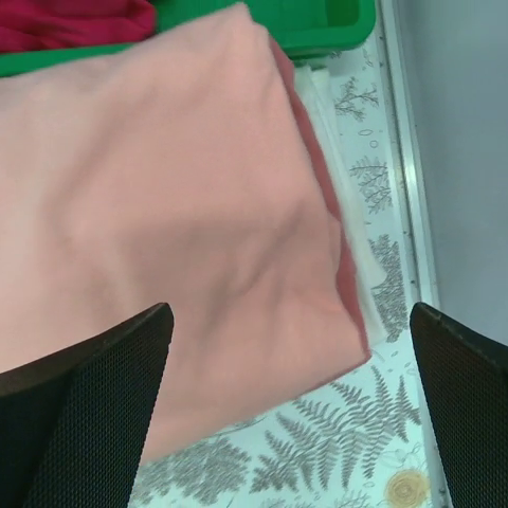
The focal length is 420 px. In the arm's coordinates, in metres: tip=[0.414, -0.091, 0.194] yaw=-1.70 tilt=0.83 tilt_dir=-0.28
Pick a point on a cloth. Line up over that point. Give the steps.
Cloth: at (140, 177)
Spot straight below the gripper: (265, 281)
Offset right in the image: about -0.070 m
Offset up in the image: about 0.059 m
Image right, in the arm's axes = (cos(yaw), sin(yaw)) = (cos(-1.70), sin(-1.70)) = (-0.129, -0.992)
Image up, in the arm's axes = (-sin(yaw), cos(yaw)) = (0.992, -0.129)
Move = offset right * image right + offset up * image up = -0.070 * (-0.129, -0.992) + 0.059 * (0.992, -0.129) = (0.068, 0.062) m
New position = tip + move = (0.414, -0.091) + (0.068, 0.062) = (0.482, -0.029) m
Length of the move = sqrt(0.068^2 + 0.062^2) = 0.092 m
Already lined up (within 0.02 m)? 0.092 >= 0.02, so no
